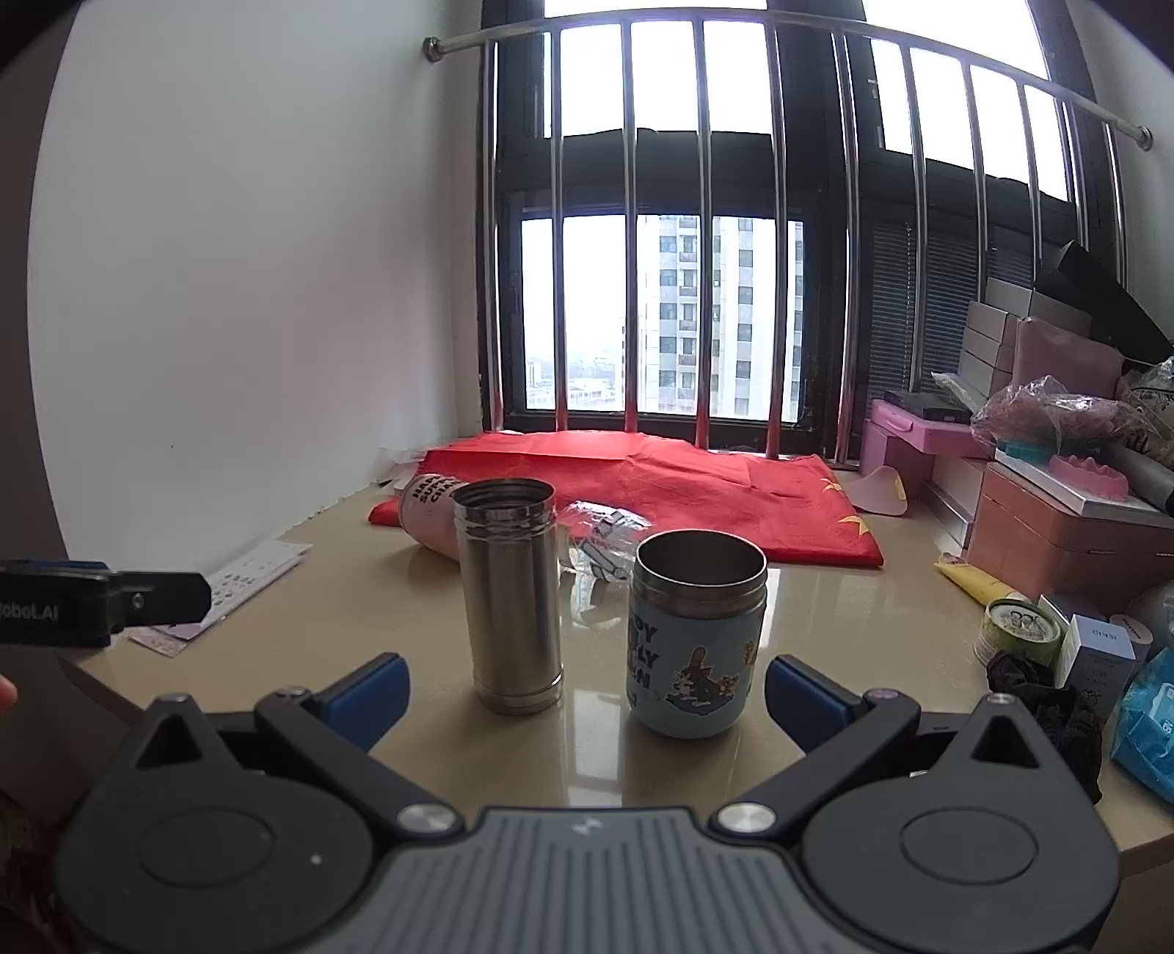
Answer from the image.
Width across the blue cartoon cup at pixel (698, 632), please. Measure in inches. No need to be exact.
About 3 in across.
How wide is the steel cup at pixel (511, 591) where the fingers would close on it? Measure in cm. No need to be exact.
Maybe 6 cm.
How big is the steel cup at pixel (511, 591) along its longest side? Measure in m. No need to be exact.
I make the steel cup at pixel (511, 591) about 0.16 m.
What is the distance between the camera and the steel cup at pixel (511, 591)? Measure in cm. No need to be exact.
Close to 34 cm.
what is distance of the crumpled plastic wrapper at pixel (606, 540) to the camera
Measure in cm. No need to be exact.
Around 51 cm.
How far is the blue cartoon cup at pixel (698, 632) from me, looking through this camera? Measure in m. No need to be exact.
Around 0.29 m.
